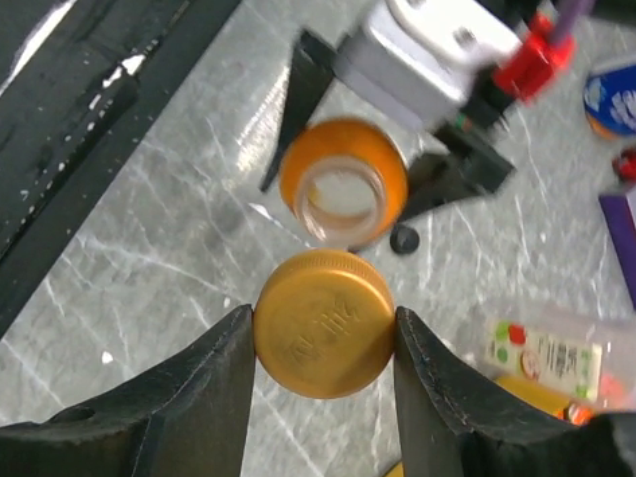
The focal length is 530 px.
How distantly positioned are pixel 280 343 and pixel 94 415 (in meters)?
0.07

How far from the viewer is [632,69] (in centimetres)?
60.1

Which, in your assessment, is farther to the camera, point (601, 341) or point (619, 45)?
point (619, 45)

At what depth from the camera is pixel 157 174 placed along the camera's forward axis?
0.45 m

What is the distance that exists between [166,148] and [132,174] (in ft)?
0.11

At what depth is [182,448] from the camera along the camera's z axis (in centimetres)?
6.0

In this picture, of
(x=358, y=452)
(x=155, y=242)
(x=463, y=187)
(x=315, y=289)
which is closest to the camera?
(x=315, y=289)

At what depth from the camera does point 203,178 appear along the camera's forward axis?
461 millimetres

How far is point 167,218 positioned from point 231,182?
0.06 meters

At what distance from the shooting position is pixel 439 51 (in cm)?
16.6

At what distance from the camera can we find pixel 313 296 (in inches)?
5.32

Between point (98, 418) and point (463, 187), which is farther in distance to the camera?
point (463, 187)

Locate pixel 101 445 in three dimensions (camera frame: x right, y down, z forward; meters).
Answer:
(-0.017, 0.017, 0.042)

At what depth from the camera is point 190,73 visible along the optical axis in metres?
0.45

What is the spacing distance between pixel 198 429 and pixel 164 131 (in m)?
0.41

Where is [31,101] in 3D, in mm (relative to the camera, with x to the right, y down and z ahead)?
(-212, -101, 402)

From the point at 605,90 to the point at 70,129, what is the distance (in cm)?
58.9

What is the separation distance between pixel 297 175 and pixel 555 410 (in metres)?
0.40

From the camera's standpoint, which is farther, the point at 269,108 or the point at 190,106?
the point at 269,108

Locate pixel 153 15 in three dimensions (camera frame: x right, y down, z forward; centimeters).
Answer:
(-13.3, -18.1, 44.0)

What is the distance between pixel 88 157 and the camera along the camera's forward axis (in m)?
0.43

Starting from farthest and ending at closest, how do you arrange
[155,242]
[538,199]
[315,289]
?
[538,199] > [155,242] > [315,289]

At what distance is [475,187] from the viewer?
0.23m
